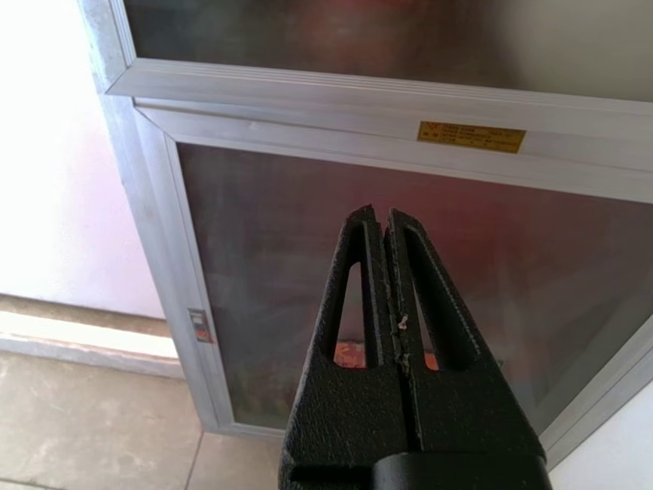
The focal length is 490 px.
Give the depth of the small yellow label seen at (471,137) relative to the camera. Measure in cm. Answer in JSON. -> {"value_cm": 42}
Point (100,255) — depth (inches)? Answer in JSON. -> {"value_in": 39}
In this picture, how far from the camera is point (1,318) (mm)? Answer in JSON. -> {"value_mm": 1190}
